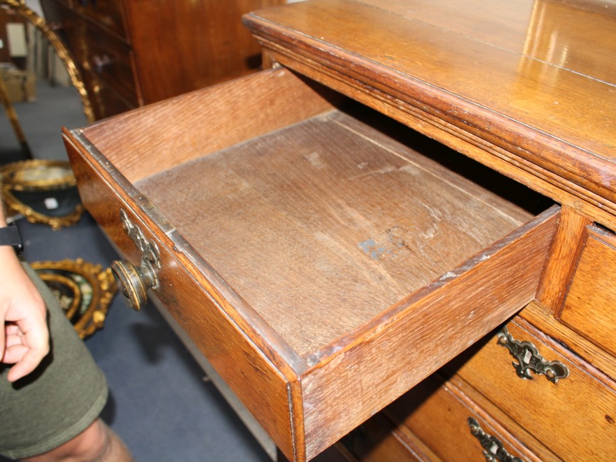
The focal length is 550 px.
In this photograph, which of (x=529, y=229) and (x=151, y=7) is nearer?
(x=529, y=229)

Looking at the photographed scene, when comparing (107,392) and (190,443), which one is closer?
(107,392)

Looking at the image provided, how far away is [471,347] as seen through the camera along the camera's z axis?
0.70 m

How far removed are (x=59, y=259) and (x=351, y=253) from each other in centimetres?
126

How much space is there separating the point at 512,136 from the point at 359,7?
1.36ft

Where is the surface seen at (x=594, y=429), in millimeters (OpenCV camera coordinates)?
(308, 214, 592)

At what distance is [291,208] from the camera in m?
0.74

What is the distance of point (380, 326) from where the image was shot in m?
0.42

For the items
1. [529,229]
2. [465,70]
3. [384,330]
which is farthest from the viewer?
[465,70]

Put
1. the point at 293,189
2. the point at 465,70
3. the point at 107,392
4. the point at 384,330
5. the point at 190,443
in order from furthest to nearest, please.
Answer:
the point at 190,443 > the point at 107,392 > the point at 293,189 > the point at 465,70 > the point at 384,330

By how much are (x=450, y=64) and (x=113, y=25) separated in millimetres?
1101

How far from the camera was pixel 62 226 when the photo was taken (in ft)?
5.80

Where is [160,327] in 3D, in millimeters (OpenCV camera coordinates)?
(-383, 252, 1445)

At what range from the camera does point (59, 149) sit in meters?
1.95

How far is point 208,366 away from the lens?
135cm

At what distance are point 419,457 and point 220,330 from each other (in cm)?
53

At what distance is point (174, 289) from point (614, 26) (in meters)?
0.64

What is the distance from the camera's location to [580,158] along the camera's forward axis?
0.46m

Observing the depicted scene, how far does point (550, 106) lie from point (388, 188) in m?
0.27

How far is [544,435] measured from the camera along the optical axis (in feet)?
2.15

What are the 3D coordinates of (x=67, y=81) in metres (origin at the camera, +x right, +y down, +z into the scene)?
(-0.75, -0.47, 1.74)

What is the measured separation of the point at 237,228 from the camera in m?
0.70

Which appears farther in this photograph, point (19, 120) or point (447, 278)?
point (19, 120)
